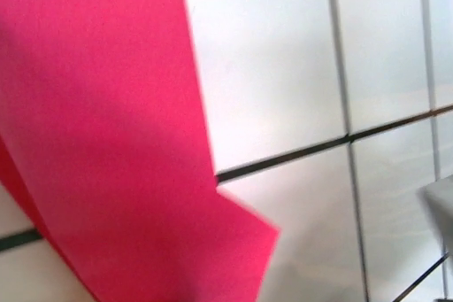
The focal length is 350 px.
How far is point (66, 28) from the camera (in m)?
0.089
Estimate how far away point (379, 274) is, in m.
0.191
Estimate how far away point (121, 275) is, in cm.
9.6
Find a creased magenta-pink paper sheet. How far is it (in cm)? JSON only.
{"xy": [65, 80], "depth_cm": 9.0}
